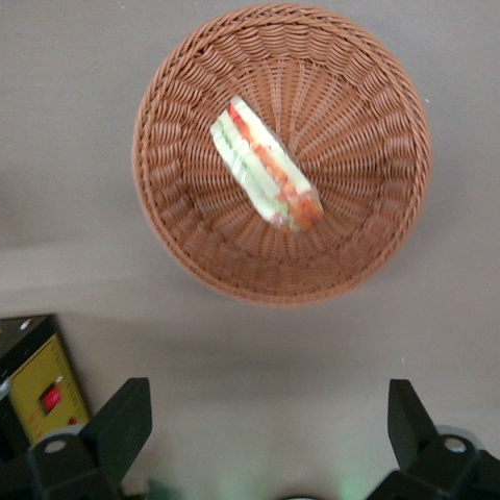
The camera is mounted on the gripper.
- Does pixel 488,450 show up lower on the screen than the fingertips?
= yes
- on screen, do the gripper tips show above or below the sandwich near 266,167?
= below
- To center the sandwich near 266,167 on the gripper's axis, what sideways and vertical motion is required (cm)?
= left 1.9 and up 9.7
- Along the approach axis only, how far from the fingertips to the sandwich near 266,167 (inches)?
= 8.4
